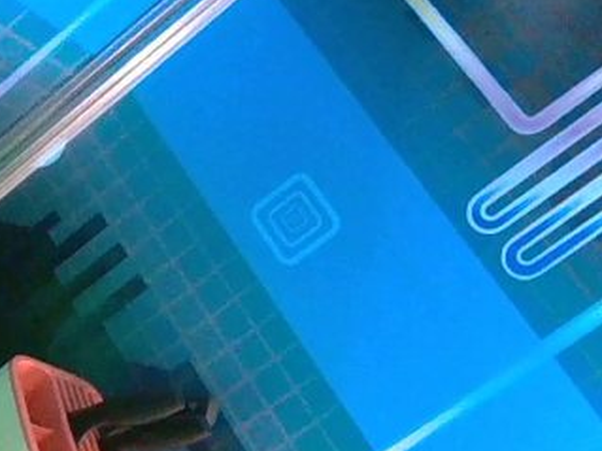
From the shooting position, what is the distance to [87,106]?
81.3 cm

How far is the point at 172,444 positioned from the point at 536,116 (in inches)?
17.94

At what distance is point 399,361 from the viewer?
71.4 centimetres

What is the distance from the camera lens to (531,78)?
714 millimetres

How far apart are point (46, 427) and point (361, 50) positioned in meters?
0.48

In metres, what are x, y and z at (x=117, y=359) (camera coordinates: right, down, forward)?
(-0.200, 0.146, 0.789)

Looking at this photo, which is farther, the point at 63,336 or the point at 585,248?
the point at 63,336

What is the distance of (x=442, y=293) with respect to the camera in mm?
711

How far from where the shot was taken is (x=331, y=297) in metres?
0.74

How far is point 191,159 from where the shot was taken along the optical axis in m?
0.80

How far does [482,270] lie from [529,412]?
137mm

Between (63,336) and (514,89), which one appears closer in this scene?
(514,89)

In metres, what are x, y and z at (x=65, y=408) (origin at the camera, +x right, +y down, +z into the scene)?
(-0.223, 0.173, 0.680)

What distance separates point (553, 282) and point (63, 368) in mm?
524

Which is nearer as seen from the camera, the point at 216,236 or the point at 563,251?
the point at 563,251

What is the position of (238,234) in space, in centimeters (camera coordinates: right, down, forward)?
(-6.6, 1.0, 77.1)

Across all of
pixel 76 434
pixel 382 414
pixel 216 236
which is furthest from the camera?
pixel 216 236

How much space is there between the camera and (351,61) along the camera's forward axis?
762 millimetres

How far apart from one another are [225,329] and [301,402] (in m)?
0.11

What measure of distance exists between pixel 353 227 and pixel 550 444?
27.3 centimetres

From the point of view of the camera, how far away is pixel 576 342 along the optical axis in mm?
675

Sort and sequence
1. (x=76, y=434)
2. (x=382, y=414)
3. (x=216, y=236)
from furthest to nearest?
(x=216, y=236), (x=382, y=414), (x=76, y=434)

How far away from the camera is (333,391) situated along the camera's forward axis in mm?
726
